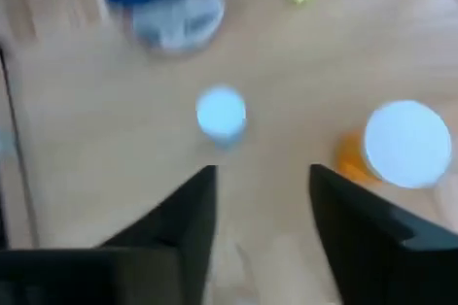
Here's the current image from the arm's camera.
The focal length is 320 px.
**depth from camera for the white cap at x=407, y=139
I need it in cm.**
Around 15.8cm

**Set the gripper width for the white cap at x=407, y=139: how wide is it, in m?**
Around 0.044m

